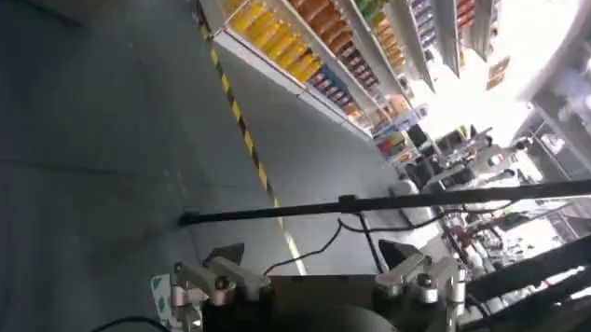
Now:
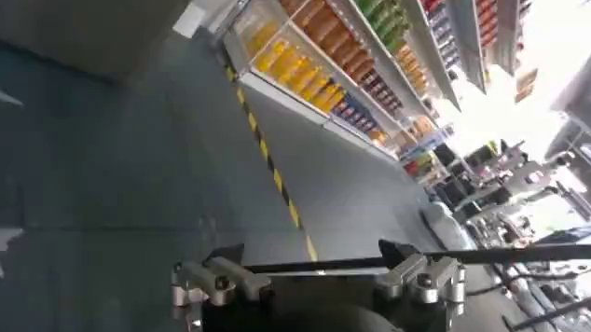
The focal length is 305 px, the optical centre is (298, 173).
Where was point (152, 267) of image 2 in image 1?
[114, 210]
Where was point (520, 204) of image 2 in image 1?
[481, 185]
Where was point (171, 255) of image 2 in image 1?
[135, 202]
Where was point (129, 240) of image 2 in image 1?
[90, 182]
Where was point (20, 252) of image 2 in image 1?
out of view
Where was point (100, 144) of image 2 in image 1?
[59, 85]
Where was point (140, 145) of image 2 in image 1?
[103, 92]
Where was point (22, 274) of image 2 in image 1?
out of view
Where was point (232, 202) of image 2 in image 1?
[200, 158]
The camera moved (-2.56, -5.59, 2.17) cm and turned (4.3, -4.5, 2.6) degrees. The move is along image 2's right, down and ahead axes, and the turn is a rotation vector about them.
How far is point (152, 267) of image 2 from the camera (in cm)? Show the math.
Same point in image 1: (114, 210)
Lens distortion: small
With the camera's turn undone = (114, 210) rotated by (-4.3, 4.5, -2.6) degrees = (145, 239)
Disparity in y = 239 − 267 = -28 px
Pixels from centre = 239 − 173 = 66 px
Depth = (focal length × move down − pixels from centre × move ahead) ÷ disparity = (305 × (-5.59) − 66 × 2.17) ÷ (-28) = (-1704.95 − 143.22) ÷ (-28) = -1848.17 ÷ (-28) = 66.0 cm
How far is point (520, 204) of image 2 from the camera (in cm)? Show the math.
Same point in image 1: (481, 185)
Lens distortion: small
With the camera's turn undone = (481, 185) rotated by (-4.3, 4.5, -2.6) degrees = (517, 200)
Disparity in y = 200 − 204 = -4 px, too small to triangulate
Depth ≈ 408.8 cm
